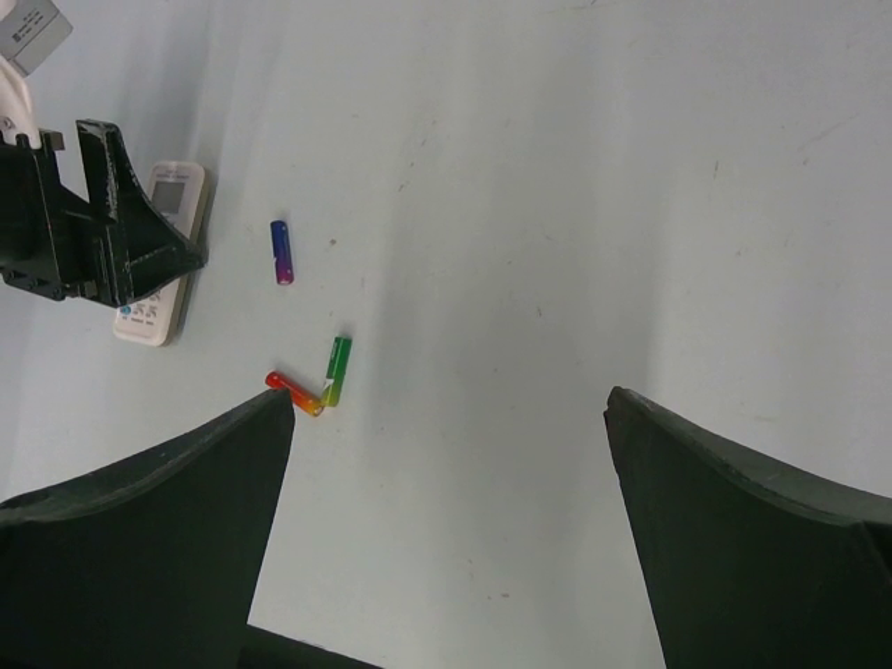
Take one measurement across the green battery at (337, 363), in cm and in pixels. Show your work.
Actual size ≈ 4.2 cm
Opposite edges: (329, 405), (343, 337)
Apparent size = sqrt((343 - 329)^2 + (405 - 337)^2) = 69 px
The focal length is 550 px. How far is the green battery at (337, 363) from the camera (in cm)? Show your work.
Depth = focal length * actual size / apparent size = 550 * 4.2 / 69 = 33.5 cm
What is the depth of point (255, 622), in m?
0.338
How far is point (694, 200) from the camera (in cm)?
27.7
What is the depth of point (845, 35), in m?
0.262
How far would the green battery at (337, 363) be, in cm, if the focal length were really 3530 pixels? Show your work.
Depth = focal length * actual size / apparent size = 3530 * 4.2 / 69 = 214.9 cm
